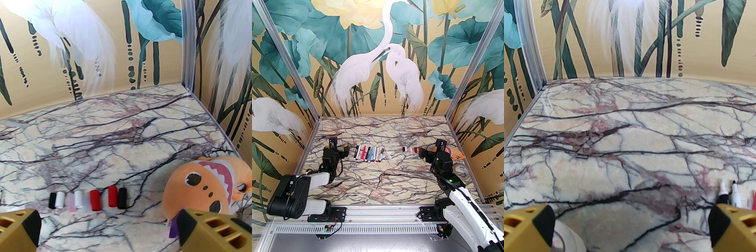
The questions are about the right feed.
Which way should the end effector shift to line up with the white tape roll located at x=567, y=247, left or right?
A) right B) left
B
Along the tool's pointing axis, how far past the tip is the white tape roll located at x=567, y=247 (mm)? Roughly is fine.
7mm
In the end effector frame, what up/down move lines me up with the white tape roll located at x=567, y=247?
A) down 75mm B) up 75mm
A
